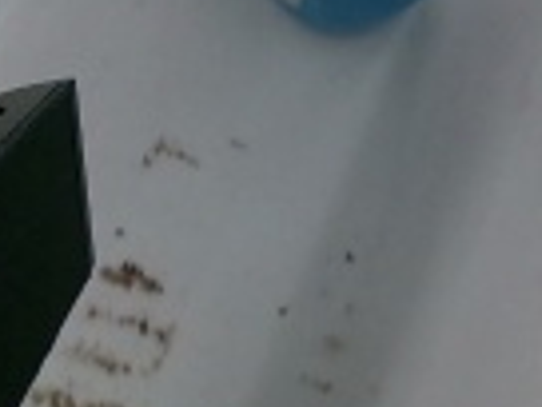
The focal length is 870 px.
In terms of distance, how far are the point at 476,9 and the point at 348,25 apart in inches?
1.48

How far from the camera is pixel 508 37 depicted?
0.228 meters

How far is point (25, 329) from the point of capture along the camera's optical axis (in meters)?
0.093

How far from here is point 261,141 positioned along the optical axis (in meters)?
0.231

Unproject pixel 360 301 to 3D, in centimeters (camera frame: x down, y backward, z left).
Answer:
(2.5, -22.6, -2.3)

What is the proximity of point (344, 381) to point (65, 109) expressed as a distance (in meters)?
0.138

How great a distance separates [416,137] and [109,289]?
0.292 ft

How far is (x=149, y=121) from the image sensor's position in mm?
234

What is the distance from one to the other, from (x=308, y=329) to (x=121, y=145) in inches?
2.72

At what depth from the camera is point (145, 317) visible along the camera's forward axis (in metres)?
0.230

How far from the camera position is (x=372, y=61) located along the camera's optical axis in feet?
0.756

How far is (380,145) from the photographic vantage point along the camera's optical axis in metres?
0.229

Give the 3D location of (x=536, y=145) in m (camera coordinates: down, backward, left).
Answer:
(-0.015, -0.225, -0.071)

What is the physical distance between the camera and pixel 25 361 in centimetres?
9.3

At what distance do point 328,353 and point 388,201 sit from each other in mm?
42

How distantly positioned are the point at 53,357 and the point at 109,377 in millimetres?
15

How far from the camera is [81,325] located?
0.231m

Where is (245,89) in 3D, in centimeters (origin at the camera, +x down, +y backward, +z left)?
(-3.1, -23.3, 0.7)
